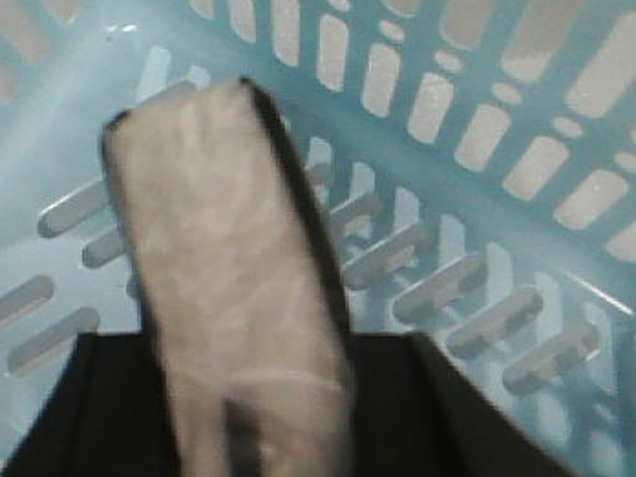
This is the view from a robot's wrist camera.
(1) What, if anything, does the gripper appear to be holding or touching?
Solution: Nothing that can be clearly seen
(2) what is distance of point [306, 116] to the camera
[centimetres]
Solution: 34.9 cm.
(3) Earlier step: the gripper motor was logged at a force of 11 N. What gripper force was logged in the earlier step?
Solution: 11 N
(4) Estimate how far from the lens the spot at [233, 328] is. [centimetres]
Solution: It's roughly 9.9 cm from the lens.
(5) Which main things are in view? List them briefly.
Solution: A slotted light blue plastic basket, a pale dark-edged gripper finger
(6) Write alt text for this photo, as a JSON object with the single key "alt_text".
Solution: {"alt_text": "Blurry close-up of a pale, dark-edged gripper finger over a light blue plastic basket with slots"}
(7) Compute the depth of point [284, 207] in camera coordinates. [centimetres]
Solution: Around 10.5 cm.
